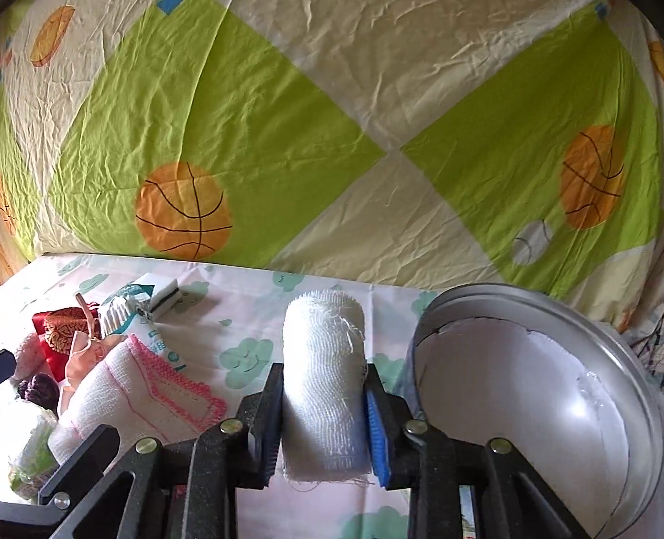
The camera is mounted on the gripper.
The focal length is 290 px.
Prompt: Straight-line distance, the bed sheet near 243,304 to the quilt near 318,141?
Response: 7.7 inches

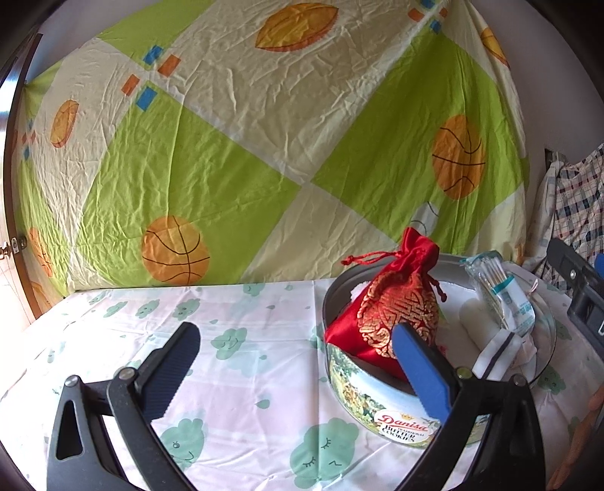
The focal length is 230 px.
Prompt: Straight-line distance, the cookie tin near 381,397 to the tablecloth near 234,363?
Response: 6.8 inches

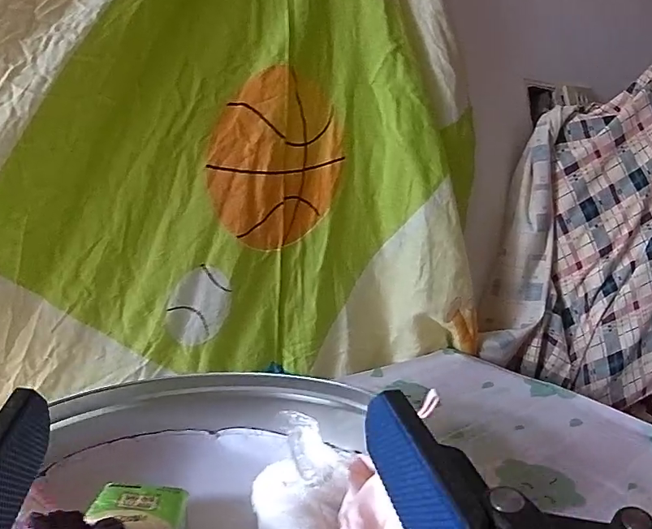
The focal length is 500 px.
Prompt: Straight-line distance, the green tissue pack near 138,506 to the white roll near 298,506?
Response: 3.3 inches

